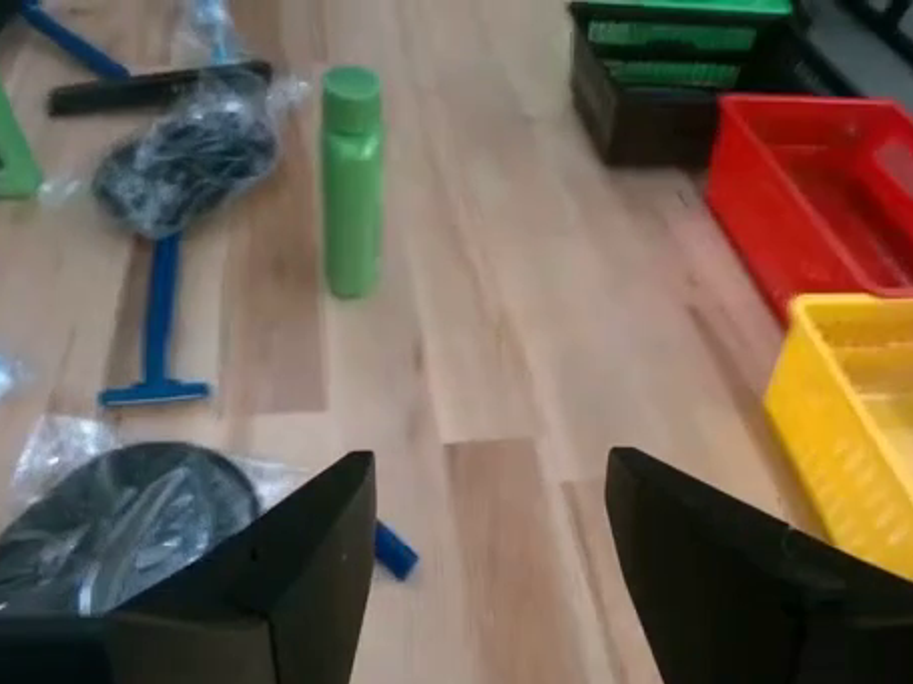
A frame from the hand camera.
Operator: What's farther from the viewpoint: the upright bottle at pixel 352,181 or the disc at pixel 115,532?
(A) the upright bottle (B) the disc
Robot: A
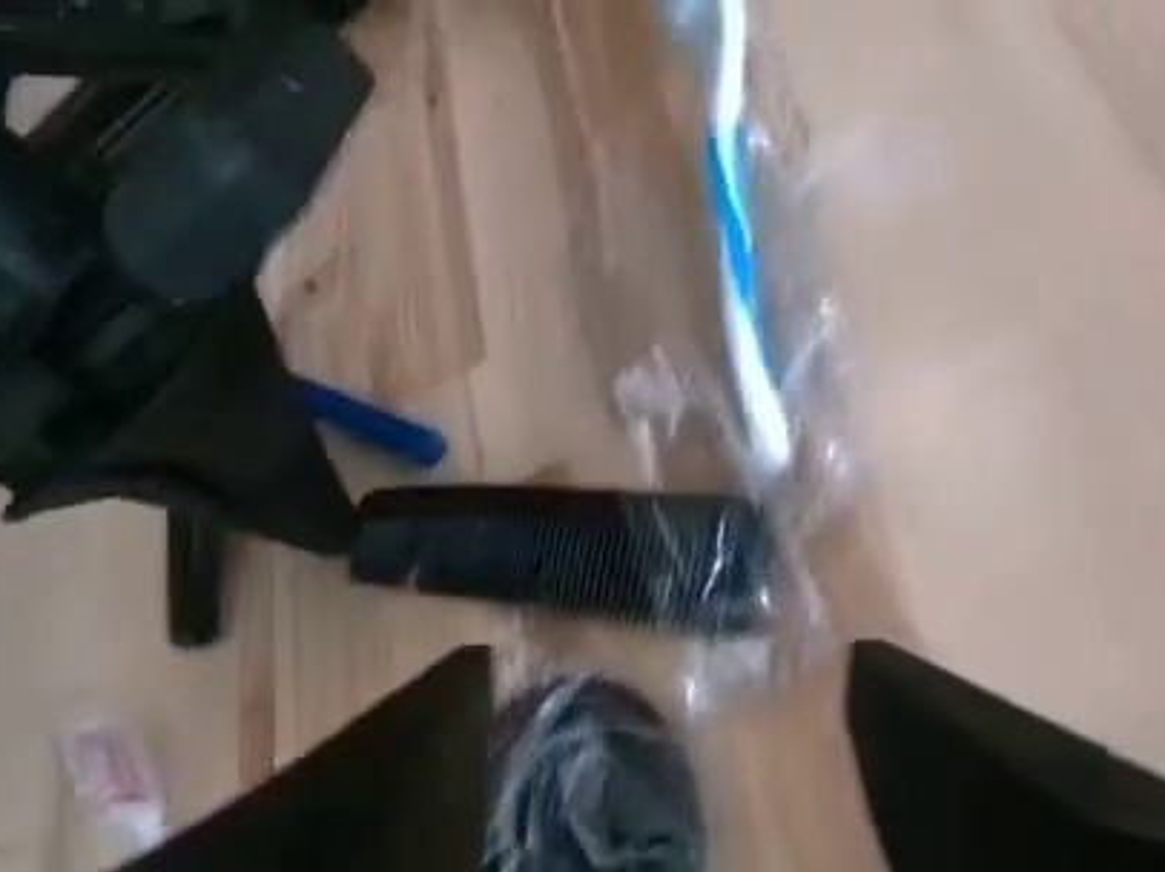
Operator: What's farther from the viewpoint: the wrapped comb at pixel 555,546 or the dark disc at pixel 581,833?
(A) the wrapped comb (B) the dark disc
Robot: A
